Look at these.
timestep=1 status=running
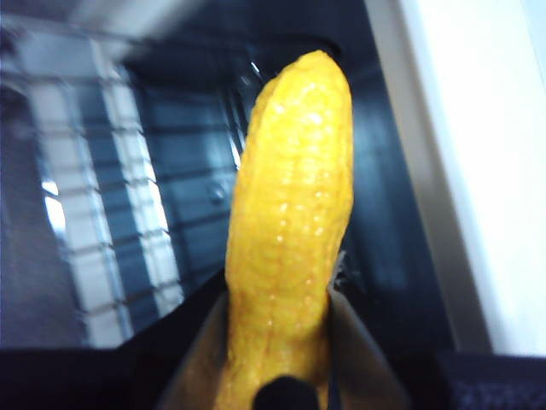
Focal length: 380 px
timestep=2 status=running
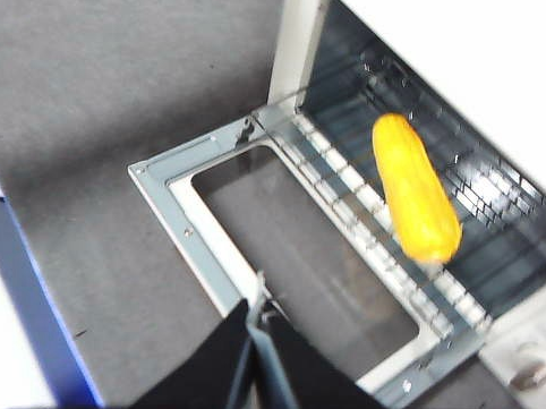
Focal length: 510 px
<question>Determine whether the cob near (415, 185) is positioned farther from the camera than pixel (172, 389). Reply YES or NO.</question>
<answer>YES</answer>
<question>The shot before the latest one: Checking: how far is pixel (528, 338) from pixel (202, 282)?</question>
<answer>6.7 inches</answer>
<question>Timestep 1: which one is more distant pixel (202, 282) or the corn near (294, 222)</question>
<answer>pixel (202, 282)</answer>
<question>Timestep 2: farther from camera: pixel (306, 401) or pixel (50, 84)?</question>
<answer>pixel (50, 84)</answer>
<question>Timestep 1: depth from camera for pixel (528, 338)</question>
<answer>4.0 inches</answer>
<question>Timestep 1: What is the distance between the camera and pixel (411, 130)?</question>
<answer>4.2 inches</answer>
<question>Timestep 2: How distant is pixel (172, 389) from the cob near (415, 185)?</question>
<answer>12.9 inches</answer>
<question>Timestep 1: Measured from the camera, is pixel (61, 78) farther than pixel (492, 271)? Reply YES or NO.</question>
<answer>YES</answer>
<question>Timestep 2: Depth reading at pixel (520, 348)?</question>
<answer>14.5 inches</answer>
